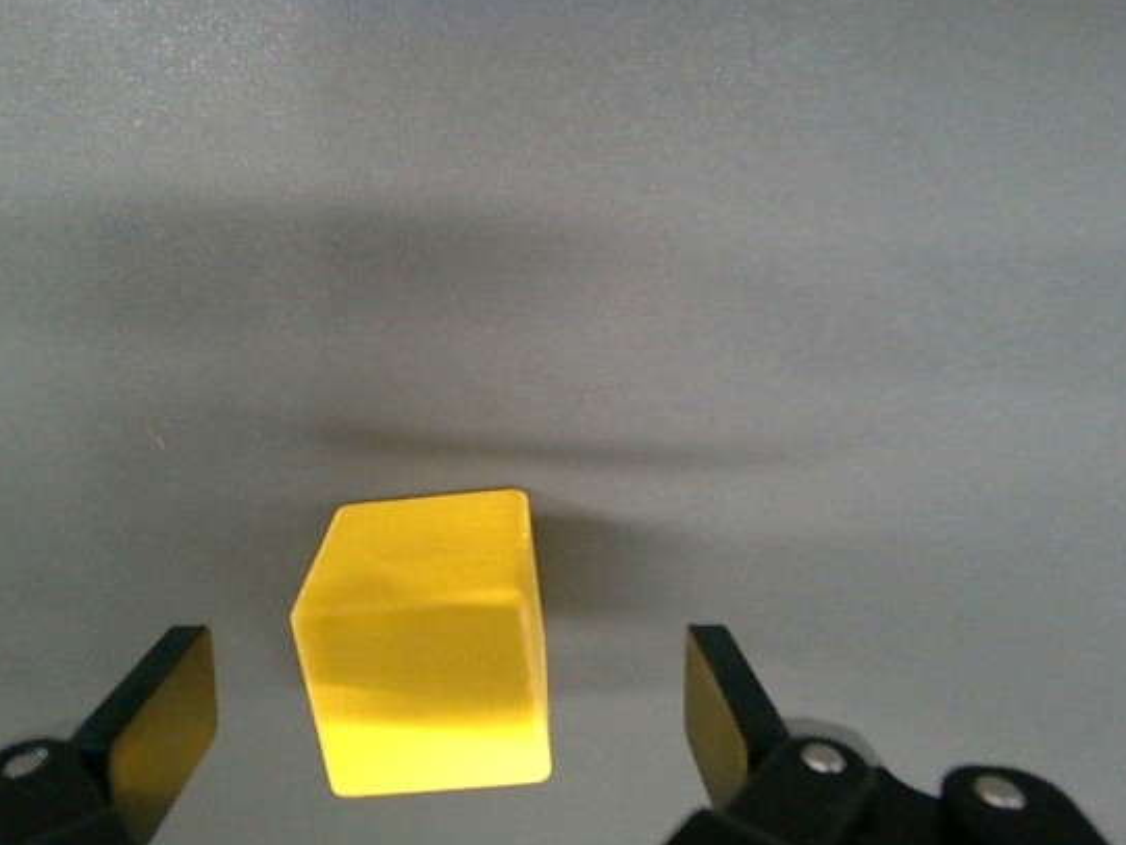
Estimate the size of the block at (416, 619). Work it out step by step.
True size ~ 6.5 cm
Opposite edges: (405, 500), (433, 788)
Size in the image = sqrt((433 - 405)**2 + (788 - 500)**2) = 289 px
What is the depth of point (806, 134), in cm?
18.1
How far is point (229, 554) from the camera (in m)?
0.215
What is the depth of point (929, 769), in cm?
23.1
